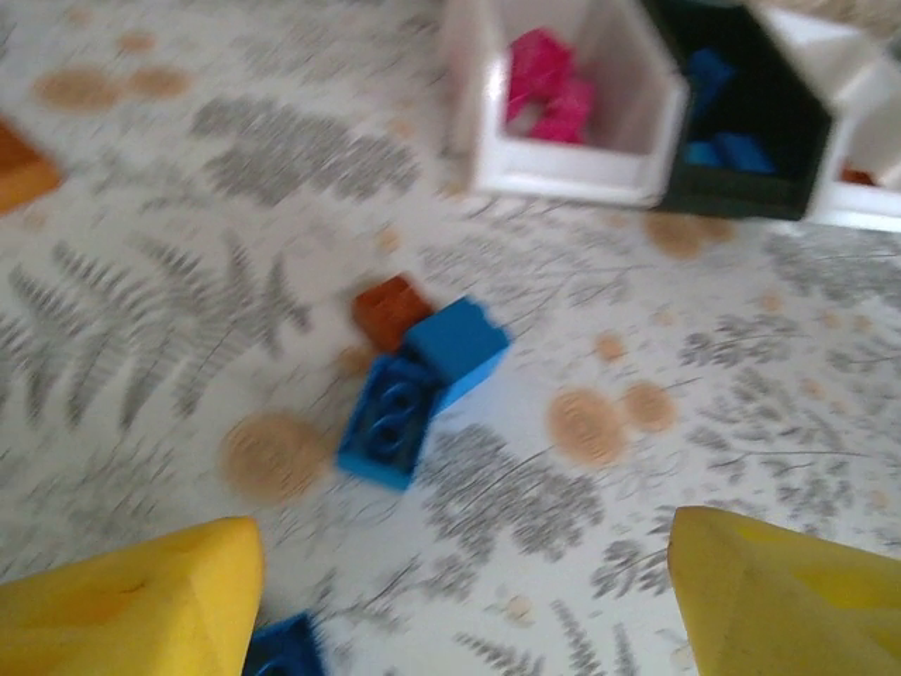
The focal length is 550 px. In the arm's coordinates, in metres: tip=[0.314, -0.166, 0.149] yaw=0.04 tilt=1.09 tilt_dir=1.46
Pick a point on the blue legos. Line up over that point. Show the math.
Blue legos: at (423, 380)
Spot straight below the gripper: (363, 636)
Offset right in the image ~ 0.013 m
Offset up in the image ~ 0.094 m
Image right, in the arm's axes = (cos(yaw), sin(yaw)) = (cos(0.04), sin(0.04)) = (0.999, 0.040)
Image up, in the arm's axes = (-sin(yaw), cos(yaw)) = (-0.040, 0.999)
Move = offset right * image right + offset up * image up = 0.013 * (0.999, 0.040) + 0.094 * (-0.040, 0.999) = (0.009, 0.094) m
Target = tip + move = (0.314, -0.166) + (0.009, 0.094) = (0.323, -0.072) m
Length of the move = sqrt(0.009**2 + 0.094**2) = 0.094 m
Lined up already (within 0.02 m)? 0.094 >= 0.02, so no
